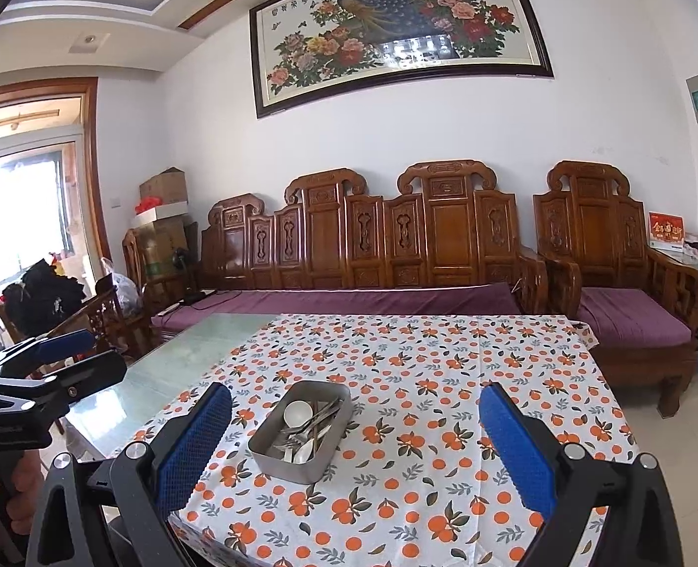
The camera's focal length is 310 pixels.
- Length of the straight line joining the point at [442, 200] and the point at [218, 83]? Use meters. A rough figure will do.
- approx. 1.87 meters
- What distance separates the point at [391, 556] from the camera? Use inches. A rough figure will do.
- approx. 10 inches
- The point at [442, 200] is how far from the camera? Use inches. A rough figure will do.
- approx. 59 inches
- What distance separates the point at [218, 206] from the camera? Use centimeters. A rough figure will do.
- approx. 205 centimeters
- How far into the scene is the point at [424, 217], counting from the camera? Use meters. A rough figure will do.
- approx. 1.54 meters
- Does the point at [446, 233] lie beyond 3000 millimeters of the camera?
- nope
